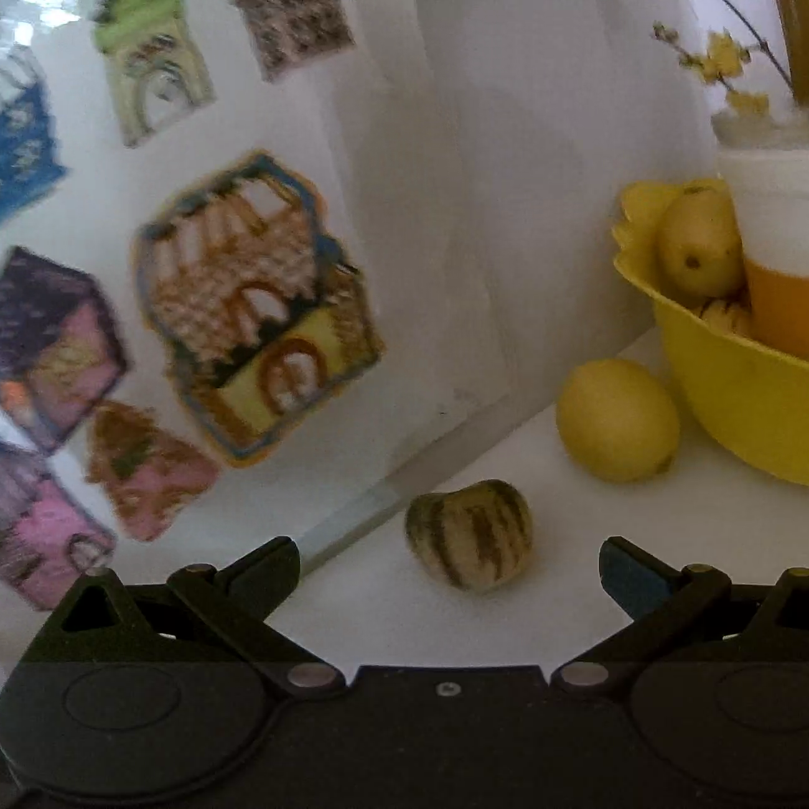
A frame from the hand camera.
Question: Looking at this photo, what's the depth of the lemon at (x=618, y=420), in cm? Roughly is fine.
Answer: 19 cm.

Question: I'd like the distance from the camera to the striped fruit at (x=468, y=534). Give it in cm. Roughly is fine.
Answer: 17 cm.

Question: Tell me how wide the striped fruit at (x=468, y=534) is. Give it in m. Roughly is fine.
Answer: 0.05 m.

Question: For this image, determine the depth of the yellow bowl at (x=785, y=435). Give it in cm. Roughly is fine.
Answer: 14 cm.

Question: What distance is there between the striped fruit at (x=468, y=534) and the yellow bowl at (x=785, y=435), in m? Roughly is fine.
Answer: 0.13 m.

